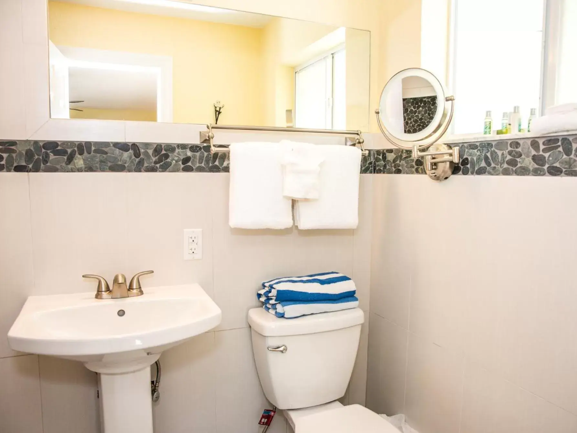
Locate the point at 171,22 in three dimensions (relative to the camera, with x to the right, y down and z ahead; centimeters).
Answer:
(-43, -71, 166)

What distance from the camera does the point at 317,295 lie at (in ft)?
5.60

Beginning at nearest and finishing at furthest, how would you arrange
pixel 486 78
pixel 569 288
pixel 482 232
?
pixel 569 288 < pixel 482 232 < pixel 486 78

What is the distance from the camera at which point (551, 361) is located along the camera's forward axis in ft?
3.94

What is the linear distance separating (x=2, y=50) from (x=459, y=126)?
5.27 ft

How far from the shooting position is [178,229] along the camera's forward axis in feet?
5.57

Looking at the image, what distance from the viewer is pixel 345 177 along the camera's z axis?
175 cm

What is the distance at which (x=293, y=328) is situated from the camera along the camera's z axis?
1.64 m

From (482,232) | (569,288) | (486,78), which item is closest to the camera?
(569,288)

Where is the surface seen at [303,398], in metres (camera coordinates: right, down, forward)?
(0.06, 0.69, 1.71)

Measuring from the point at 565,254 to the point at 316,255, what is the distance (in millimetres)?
983

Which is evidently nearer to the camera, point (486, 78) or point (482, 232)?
point (482, 232)

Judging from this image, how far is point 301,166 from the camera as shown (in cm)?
164

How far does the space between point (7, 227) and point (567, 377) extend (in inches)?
68.1

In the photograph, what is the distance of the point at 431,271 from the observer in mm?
1644

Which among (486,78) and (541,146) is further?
(486,78)

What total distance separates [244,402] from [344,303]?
1.93 feet

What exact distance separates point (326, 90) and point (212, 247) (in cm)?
81

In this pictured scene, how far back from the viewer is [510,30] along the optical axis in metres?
1.65

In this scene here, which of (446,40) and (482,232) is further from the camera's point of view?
(446,40)

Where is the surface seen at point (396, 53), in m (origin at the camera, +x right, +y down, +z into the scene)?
(0.45, -0.67, 1.86)

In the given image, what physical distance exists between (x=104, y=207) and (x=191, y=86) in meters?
0.54

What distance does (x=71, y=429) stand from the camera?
64.1 inches
